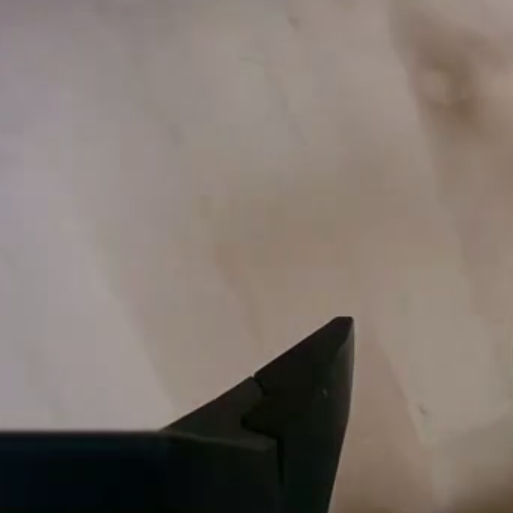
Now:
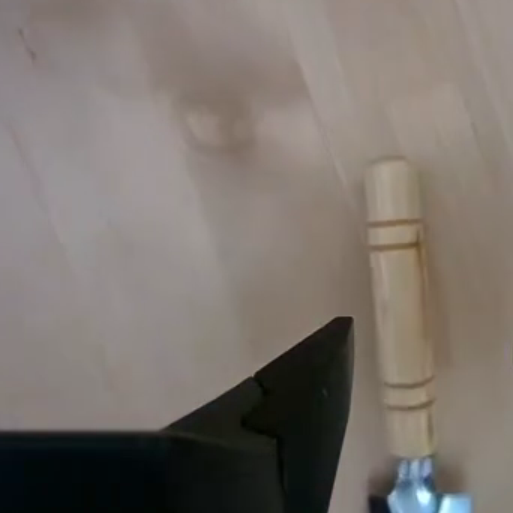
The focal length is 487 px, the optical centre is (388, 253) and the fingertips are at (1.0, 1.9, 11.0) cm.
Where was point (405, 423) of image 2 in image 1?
out of view
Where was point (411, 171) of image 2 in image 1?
out of view
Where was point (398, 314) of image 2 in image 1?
out of view
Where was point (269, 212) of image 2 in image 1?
[486, 158]
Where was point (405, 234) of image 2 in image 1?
out of view
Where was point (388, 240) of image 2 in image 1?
out of view
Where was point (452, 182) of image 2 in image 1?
out of view
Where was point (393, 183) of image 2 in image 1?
out of view
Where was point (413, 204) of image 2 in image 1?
out of view
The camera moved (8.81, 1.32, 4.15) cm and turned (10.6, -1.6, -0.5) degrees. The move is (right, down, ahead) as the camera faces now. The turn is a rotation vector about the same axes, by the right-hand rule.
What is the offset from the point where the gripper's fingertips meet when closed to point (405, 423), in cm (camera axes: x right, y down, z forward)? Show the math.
Same point in image 1: out of view, so can't triangulate
Depth ≈ 16.1 cm
Right of the camera = (x − centre x) × depth ÷ focal length = (405 − 388) × 16.1 ÷ 487 = 0.6 cm
Down from the camera = (y − centre y) × depth ÷ focal length = (423 − 253) × 16.1 ÷ 487 = 5.6 cm
Offset = (right, down, depth) − fingertips = (0.6, 5.6, 16.1) − (1.0, 1.9, 11.0) = (-0.4, 3.7, 5.1) cm
Is that point where the fingertips would close? no
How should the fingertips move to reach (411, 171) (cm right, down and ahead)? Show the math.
Same point in image 1: out of view, so can't triangulate
Depth ≈ 15.5 cm
Right of the camera = (x − centre x) × depth ÷ focal length = (411 − 388) × 15.5 ÷ 487 = 0.7 cm
Down from the camera = (y − centre y) × depth ÷ focal length = (171 − 253) × 15.5 ÷ 487 = -2.6 cm
Offset = (right, down, depth) − fingertips = (0.7, -2.6, 15.5) − (1.0, 1.9, 11.0) = (-0.3, -4.5, 4.5) cm
Is that point where the fingertips would close? no
